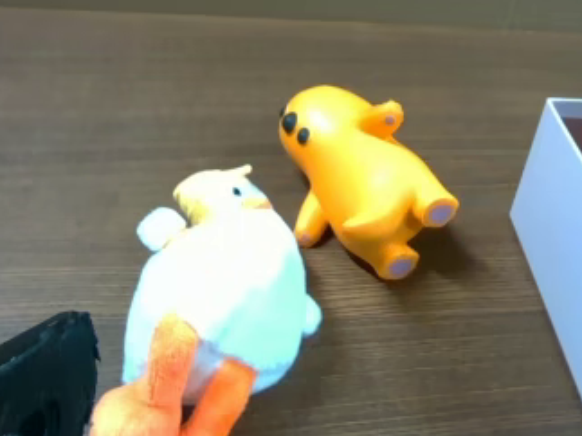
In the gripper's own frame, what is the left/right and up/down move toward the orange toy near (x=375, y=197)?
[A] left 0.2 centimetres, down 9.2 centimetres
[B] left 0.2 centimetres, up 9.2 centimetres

[A]

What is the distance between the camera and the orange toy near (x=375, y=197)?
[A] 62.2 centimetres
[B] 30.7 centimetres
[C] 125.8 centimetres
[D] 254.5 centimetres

[B]

